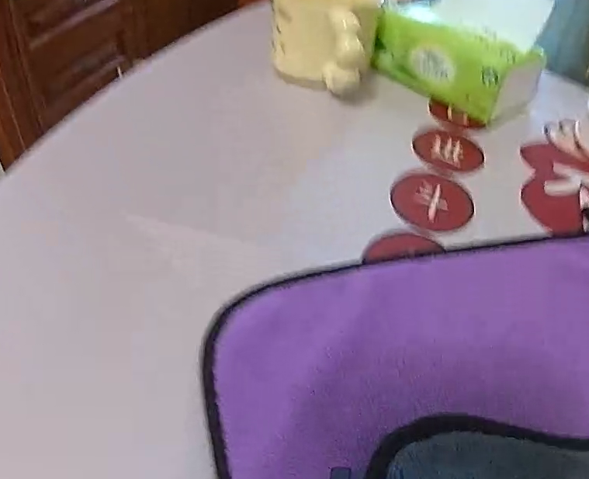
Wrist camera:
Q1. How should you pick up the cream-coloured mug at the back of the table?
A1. Grip it gently and keep it upright.

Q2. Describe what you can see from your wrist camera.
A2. A pale table with a curved edge holds a purple cloth with black trim, and part of a dark grey cloth with similar trim lies over it. Behind them are a cream mug with a bumpy handle and a green and white box, near red ovals with pale characters printed on the table surface. Dark reddish-brown wooden furniture shows in the upper left.

Q3. What is the depth value of the towel at x=431, y=349? No need to be exact.
A3. about 22 cm

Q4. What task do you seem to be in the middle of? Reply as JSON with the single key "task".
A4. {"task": "probably folding or laying out cloths on a table"}

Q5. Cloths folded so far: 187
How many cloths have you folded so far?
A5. I have folded 187 cloths so far.

Q6. Out of the spot at pixel x=372, y=30 and the spot at pixel x=245, y=230, which one is the farther away?
A6. the spot at pixel x=372, y=30

Q7. Estimate depth: the spot at pixel x=136, y=452. No need to be exact.
A7. about 19 cm

Q8. The spot at pixel x=493, y=143 or the spot at pixel x=413, y=461: which one is farther away from the camera?
A8. the spot at pixel x=493, y=143

